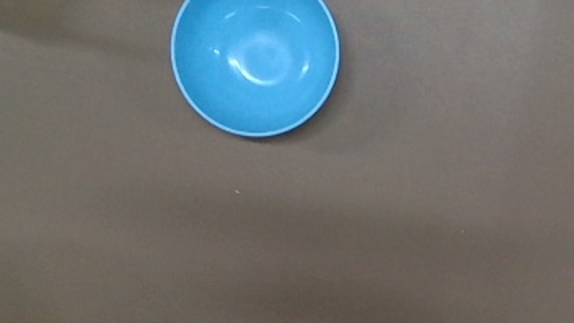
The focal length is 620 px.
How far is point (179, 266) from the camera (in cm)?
56.7
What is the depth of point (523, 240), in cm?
56.1
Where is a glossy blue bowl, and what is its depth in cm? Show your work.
Pixel: (256, 37)
Endpoints: (171, 51), (338, 51)
Span in the image = 338 - 171 = 167 px
Physical span ≈ 13.5 cm
Depth = focal length × physical span / span in the image = 620 × 13.5 / 167 = 50.1 cm
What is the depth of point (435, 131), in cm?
54.9
